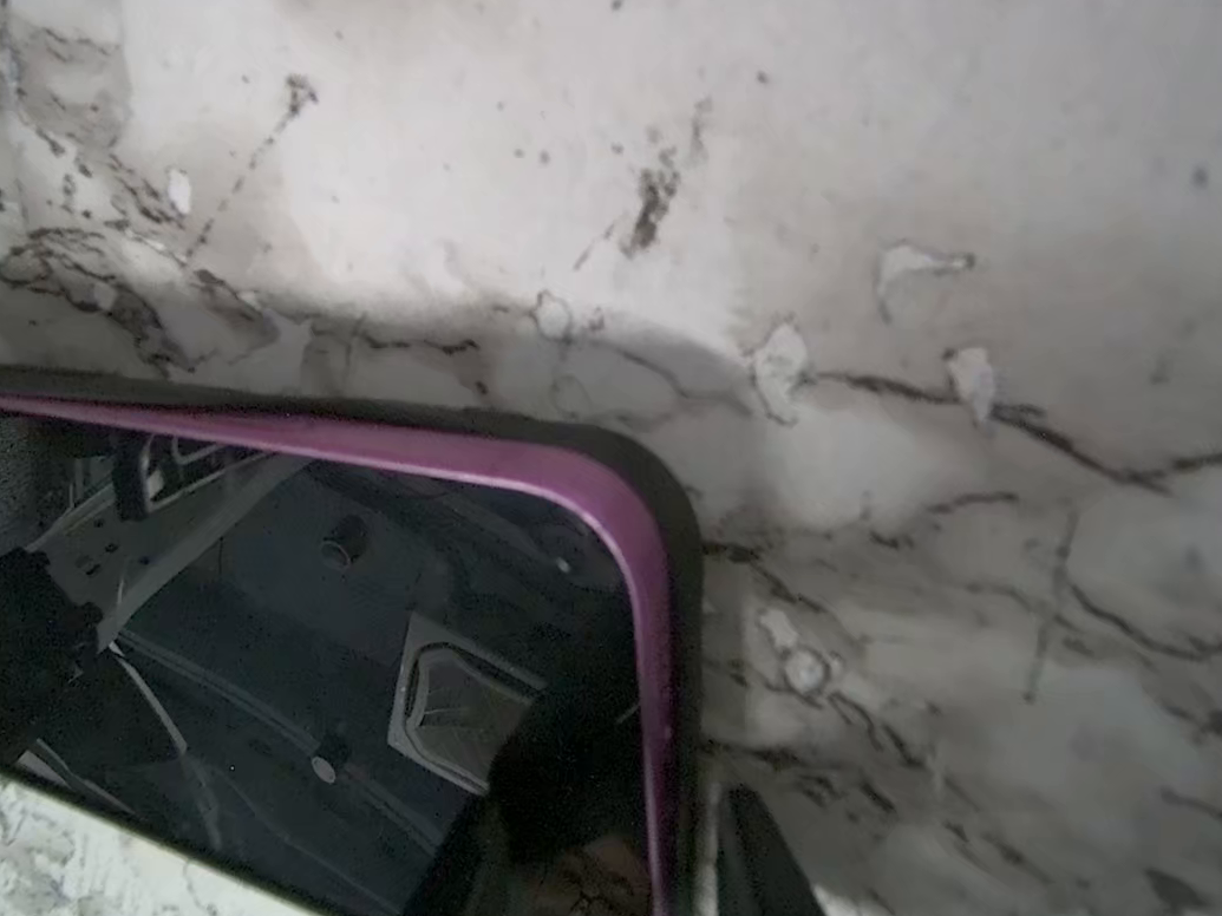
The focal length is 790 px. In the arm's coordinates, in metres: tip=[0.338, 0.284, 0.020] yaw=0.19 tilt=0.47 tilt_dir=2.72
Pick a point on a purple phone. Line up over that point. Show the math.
Purple phone: pixel (237, 612)
Going straight down, the gripper lands at: (609, 839)
Offset right in the picture ≈ -0.051 m
Offset up in the picture ≈ 0.020 m
Picture right, in the arm's axes = (cos(yaw), sin(yaw)) = (cos(0.19), sin(0.19)) = (0.982, 0.189)
Picture up, in the arm's axes = (-sin(yaw), cos(yaw)) = (-0.189, 0.982)
Move = offset right · picture right + offset up · picture up = -0.051 · (0.982, 0.189) + 0.020 · (-0.189, 0.982) = (-0.054, 0.010) m
New position = tip + move = (0.338, 0.284) + (-0.054, 0.010) = (0.284, 0.294) m
Distance to move = √((-0.054)² + 0.010²) = 0.055 m
Lined up to begin with (within 0.02 m)? 0.055 ≥ 0.02, so no
